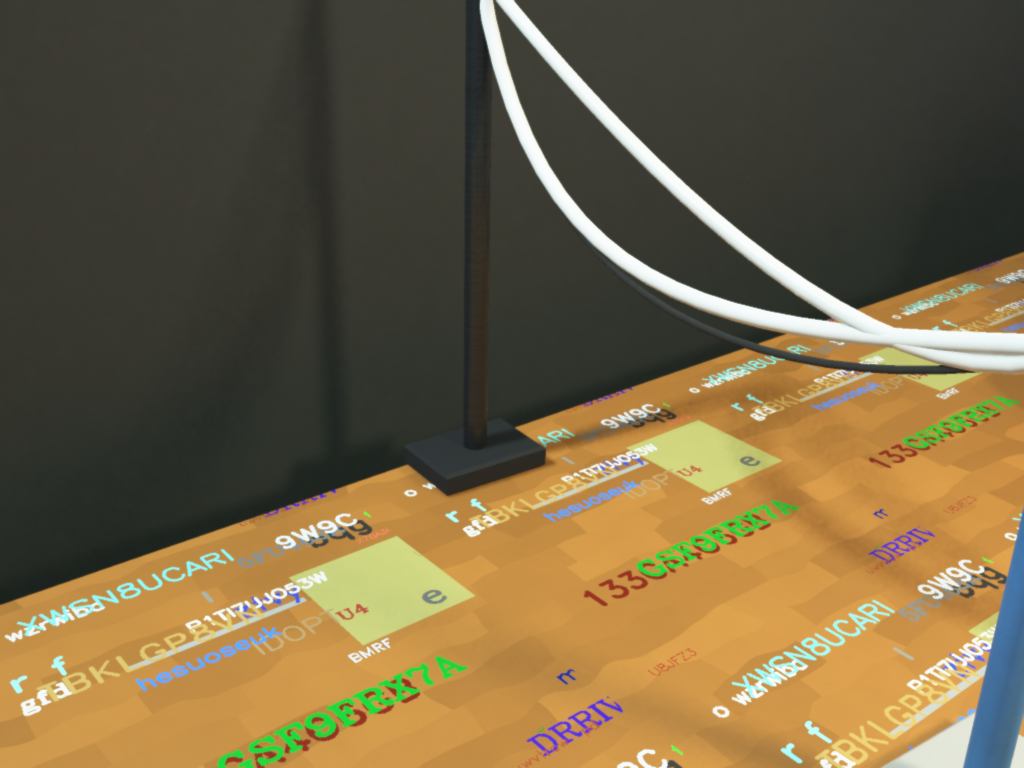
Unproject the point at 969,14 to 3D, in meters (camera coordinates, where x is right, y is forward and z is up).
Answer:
(0.460, 1.191, 0.372)

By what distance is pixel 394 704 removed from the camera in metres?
0.548

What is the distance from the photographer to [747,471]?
76.0 centimetres

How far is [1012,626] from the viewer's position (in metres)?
0.434

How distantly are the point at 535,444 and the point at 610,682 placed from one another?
0.717 feet

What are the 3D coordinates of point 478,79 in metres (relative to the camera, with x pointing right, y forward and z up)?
(-0.018, 0.651, 0.167)

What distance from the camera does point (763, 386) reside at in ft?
2.890

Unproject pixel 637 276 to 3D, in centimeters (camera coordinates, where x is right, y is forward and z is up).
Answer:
(6.1, 57.6, 5.2)

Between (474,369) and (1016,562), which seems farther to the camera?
(474,369)

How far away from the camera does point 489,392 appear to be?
944 mm

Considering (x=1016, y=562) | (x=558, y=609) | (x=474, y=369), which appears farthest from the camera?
(x=474, y=369)

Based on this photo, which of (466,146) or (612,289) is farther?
(612,289)

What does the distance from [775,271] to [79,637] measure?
1.247 feet

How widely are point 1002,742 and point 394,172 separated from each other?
531 millimetres

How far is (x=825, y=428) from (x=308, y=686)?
1.386ft

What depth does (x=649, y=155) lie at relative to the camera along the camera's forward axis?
553 millimetres

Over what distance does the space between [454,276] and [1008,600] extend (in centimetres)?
52.4

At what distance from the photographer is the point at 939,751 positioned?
0.506 m

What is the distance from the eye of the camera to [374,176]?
0.805 metres

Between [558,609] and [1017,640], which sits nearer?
[1017,640]

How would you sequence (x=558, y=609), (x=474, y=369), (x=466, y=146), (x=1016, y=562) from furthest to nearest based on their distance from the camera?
1. (x=474, y=369)
2. (x=466, y=146)
3. (x=558, y=609)
4. (x=1016, y=562)

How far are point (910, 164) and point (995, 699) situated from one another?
2.858ft

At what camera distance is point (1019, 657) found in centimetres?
43.7
